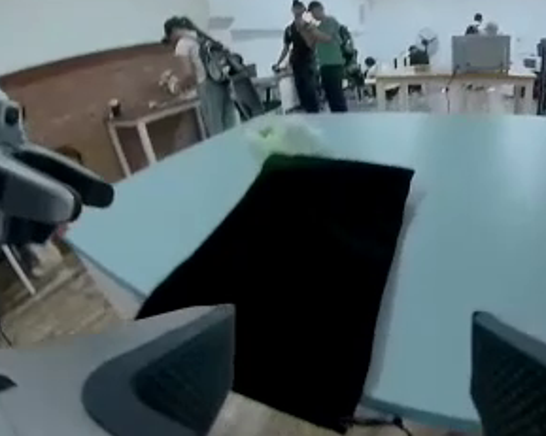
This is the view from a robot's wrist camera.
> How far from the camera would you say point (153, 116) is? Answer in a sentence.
The camera sees point (153, 116) at a depth of 2.414m.
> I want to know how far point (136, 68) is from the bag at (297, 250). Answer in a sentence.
Point (136, 68) and the bag at (297, 250) are 3.371m apart.
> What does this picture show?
A gripper's view of a flat black item on a pale blue table, with people standing near other tables in the background of a room.
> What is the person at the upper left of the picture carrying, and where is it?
The person has a backpack on their back.
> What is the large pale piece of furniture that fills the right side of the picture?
A light blue table
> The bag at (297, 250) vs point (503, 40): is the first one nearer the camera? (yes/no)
Yes
